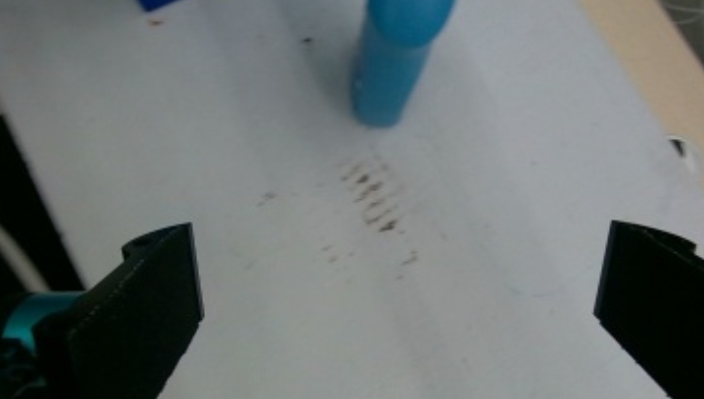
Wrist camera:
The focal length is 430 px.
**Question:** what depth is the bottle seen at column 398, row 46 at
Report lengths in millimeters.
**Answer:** 237 millimetres.

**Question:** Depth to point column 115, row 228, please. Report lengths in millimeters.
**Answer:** 347 millimetres.

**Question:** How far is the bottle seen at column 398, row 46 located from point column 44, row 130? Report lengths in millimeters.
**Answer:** 309 millimetres.

